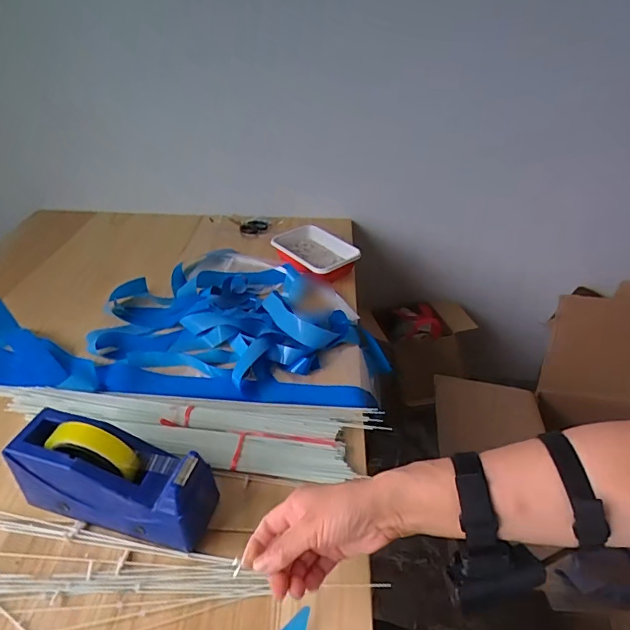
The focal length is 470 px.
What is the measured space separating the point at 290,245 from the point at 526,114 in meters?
0.548

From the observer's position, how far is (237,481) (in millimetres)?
547

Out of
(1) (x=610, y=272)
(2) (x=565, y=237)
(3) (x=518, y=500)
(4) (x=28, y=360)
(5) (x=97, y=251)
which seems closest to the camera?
(3) (x=518, y=500)

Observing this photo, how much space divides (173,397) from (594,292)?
98.4 centimetres

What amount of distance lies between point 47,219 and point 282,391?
0.832 metres

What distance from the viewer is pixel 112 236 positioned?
1.158m

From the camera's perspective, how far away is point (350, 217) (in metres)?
1.108

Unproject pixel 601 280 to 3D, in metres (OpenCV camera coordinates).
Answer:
(0.659, -0.079, 1.068)

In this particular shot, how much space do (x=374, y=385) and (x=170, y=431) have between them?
0.345 metres

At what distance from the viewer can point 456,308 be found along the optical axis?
1.206 m

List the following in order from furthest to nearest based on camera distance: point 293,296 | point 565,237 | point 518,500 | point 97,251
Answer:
1. point 97,251
2. point 565,237
3. point 293,296
4. point 518,500

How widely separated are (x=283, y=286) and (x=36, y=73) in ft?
3.004

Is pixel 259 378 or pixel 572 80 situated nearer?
pixel 572 80

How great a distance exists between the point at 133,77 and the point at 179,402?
77.7cm

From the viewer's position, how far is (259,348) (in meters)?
0.690

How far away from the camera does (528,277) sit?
1.064m

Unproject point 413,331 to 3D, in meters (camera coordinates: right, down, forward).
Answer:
(0.230, 0.039, 1.087)

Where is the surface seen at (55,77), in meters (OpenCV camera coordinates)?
(-0.650, -0.596, 1.167)

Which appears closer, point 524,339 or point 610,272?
point 610,272

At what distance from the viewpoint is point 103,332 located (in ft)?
2.386

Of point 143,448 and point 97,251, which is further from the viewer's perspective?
point 97,251

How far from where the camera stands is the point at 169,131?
1.098 m

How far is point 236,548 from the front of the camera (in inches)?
19.17
